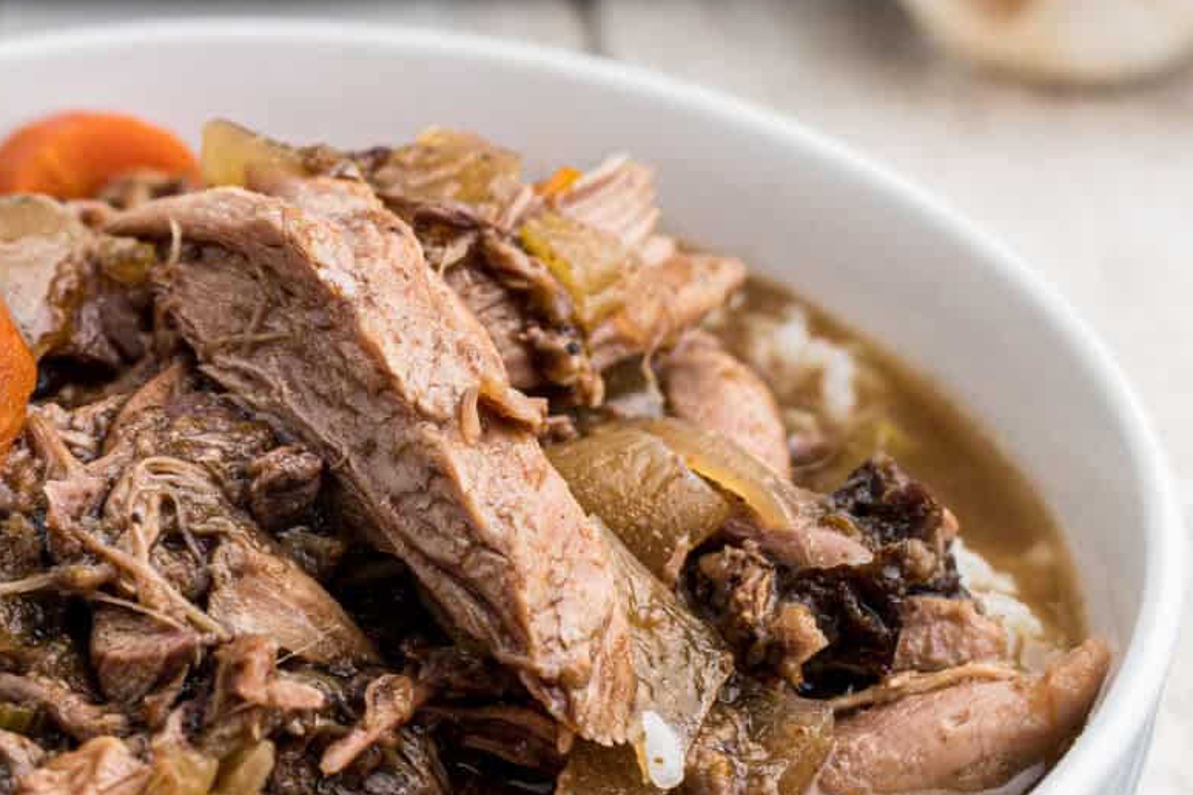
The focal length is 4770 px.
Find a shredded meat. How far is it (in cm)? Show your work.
Pixel: (401, 422)
Endpoints: (213, 190), (628, 711)
Span in the image = √((628 - 213)² + (711 - 190)²) = 666 px
Actual span ≈ 6.0 cm
Depth = focal length · actual span / span in the image = 4770 · 6.0 / 666 = 43.0 cm
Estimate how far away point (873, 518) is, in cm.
45.8
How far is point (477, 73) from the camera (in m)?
0.513
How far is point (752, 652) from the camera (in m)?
0.439
